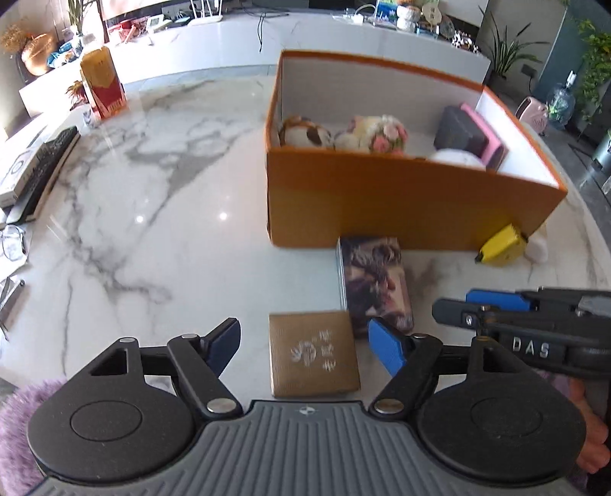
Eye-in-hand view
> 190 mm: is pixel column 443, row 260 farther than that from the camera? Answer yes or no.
Yes
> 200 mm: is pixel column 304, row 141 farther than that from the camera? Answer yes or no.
Yes
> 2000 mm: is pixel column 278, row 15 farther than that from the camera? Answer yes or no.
No
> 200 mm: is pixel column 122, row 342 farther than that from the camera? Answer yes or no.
No
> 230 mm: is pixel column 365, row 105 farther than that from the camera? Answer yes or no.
Yes
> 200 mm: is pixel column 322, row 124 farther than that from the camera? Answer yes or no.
Yes
